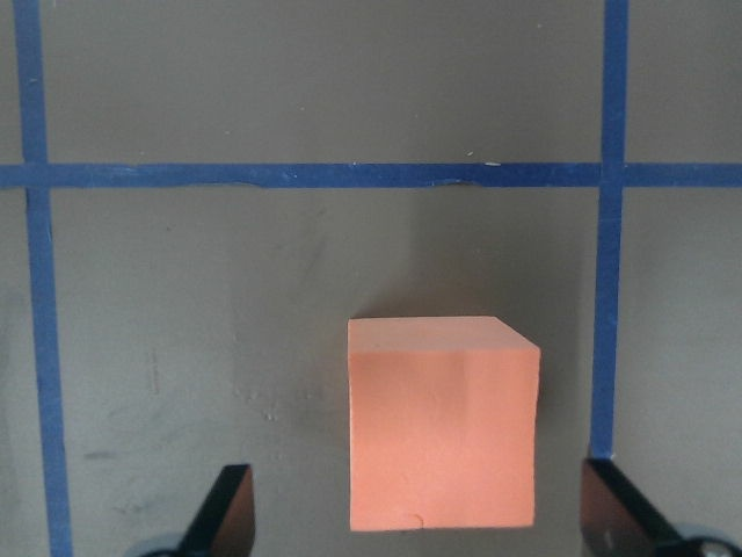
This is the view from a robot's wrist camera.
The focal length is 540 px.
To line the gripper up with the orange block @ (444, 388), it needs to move 0.01 m to the right.
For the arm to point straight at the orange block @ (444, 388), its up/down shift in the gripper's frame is 0.02 m up.
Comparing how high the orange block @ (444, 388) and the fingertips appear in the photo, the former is higher.
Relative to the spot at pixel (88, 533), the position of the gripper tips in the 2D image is higher.
